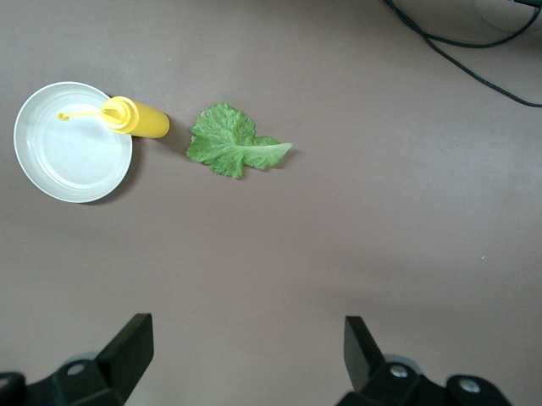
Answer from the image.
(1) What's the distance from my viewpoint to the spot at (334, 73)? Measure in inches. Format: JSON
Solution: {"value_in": 21.5}
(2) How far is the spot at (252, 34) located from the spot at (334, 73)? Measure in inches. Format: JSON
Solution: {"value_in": 5.9}
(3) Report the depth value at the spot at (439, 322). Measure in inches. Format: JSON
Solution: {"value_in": 23.8}
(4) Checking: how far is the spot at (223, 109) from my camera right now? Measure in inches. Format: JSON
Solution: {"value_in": 21.5}
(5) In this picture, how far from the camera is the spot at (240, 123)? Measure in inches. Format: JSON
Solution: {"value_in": 21.6}
